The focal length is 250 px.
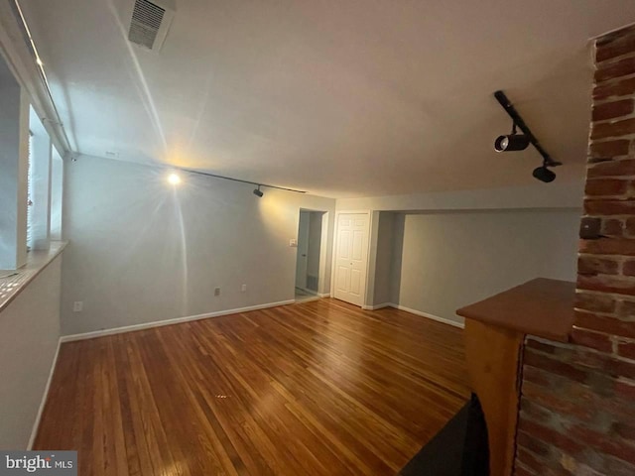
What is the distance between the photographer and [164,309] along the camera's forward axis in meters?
3.78

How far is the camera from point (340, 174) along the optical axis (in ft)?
11.0

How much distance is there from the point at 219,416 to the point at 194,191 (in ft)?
10.2

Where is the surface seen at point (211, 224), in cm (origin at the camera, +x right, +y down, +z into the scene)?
(-175, -22, 416)

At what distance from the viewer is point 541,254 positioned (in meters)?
3.73

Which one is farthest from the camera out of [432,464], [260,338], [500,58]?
[260,338]

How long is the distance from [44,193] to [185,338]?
2.19 m

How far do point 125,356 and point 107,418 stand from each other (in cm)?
107

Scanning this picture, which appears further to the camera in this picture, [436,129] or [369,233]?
[369,233]

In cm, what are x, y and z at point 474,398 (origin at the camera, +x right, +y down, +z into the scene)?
(102, 104, 162)

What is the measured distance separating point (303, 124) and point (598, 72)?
1529 millimetres

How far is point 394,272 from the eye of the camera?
5.48 metres

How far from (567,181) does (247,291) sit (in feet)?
16.2

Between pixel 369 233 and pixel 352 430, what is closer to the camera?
pixel 352 430

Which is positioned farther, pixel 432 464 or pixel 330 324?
pixel 330 324

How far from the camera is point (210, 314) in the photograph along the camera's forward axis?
422 cm

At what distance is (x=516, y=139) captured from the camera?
1561 mm

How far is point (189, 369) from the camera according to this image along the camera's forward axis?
2674 millimetres

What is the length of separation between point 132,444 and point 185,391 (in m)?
0.59

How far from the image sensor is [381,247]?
208 inches

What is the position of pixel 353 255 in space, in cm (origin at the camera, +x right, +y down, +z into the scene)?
(79, 38, 546)

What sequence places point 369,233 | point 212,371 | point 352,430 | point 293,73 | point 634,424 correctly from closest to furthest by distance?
point 634,424, point 293,73, point 352,430, point 212,371, point 369,233

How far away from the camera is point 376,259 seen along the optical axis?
205 inches
